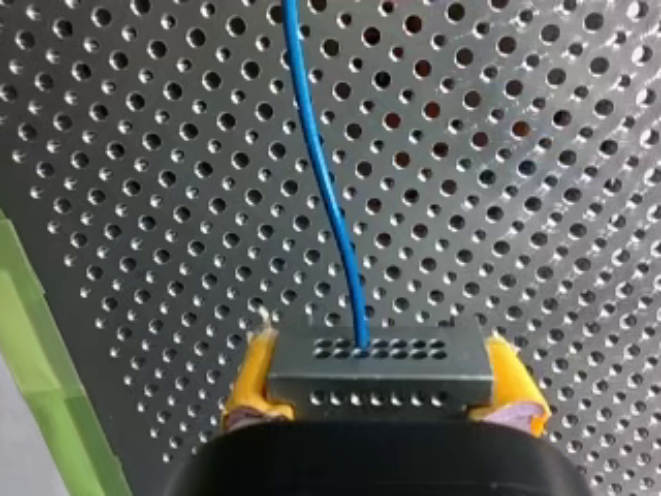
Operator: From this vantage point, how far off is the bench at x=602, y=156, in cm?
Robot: Roughly 30.5 centimetres from the viewpoint.
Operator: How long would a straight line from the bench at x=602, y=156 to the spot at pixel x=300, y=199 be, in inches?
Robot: It comes to 6.1 inches.
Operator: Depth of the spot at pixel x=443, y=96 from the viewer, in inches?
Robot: It's 11.9 inches away.
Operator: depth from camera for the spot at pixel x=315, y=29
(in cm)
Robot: It's roughly 29.6 centimetres from the lens.
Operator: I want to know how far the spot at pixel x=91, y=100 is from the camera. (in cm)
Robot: Maybe 31.9 centimetres.
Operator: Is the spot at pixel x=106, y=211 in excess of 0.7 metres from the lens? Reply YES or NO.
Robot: NO.
